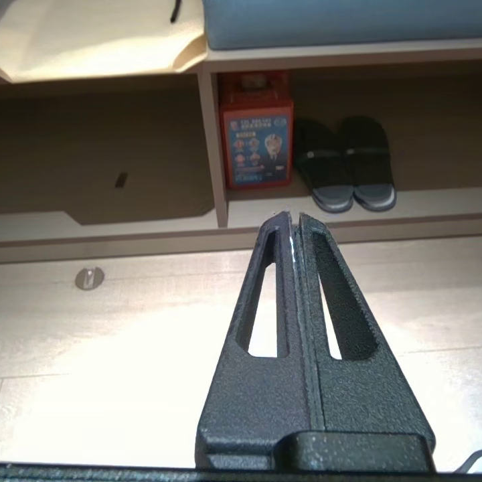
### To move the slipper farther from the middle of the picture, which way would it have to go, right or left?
Right.

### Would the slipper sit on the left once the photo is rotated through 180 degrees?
Yes.

